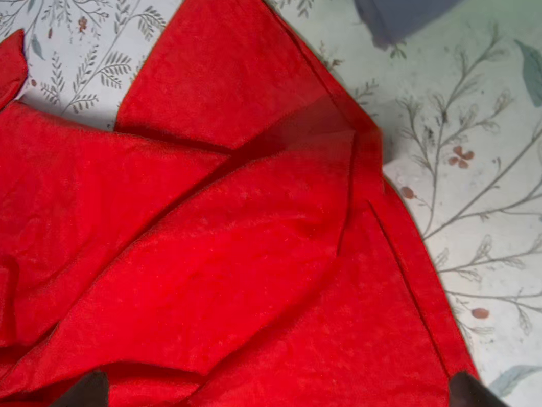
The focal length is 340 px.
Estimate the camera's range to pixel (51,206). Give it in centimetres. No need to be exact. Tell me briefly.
Pixel (51,206) is at a depth of 34 centimetres.
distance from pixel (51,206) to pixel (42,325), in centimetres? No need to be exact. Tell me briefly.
A straight line from pixel (51,206) to pixel (42,325) would be 11 centimetres long.
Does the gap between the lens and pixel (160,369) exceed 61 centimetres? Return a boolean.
false
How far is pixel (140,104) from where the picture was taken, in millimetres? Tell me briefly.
From the lens, pixel (140,104) is about 289 millimetres away.
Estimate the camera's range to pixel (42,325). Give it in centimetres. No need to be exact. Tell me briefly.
Along the camera's viewing axis, pixel (42,325) is 35 centimetres out.
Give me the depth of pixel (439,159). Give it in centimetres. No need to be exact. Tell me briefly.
Pixel (439,159) sits 19 centimetres from the camera.
